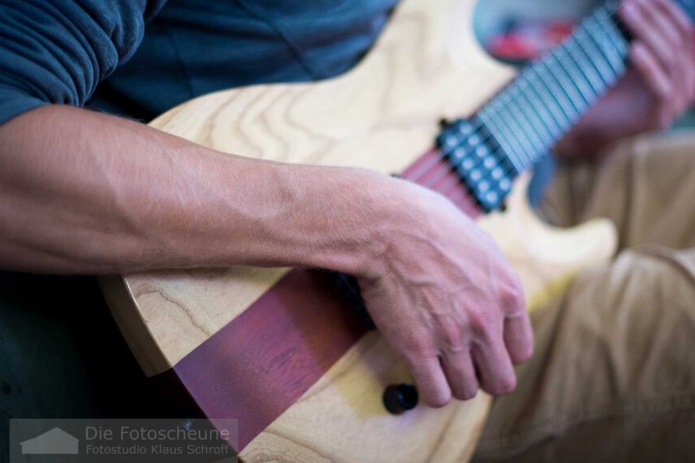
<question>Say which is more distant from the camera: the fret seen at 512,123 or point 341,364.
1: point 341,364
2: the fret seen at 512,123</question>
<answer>2</answer>
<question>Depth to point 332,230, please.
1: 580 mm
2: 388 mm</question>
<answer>1</answer>
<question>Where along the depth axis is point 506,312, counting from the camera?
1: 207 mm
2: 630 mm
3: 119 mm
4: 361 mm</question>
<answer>2</answer>
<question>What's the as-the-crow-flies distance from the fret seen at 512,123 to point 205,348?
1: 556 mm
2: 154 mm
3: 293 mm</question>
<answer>3</answer>
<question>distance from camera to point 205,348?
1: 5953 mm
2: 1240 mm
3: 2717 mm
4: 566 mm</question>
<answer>4</answer>
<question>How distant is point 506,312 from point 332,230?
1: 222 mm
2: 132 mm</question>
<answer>2</answer>
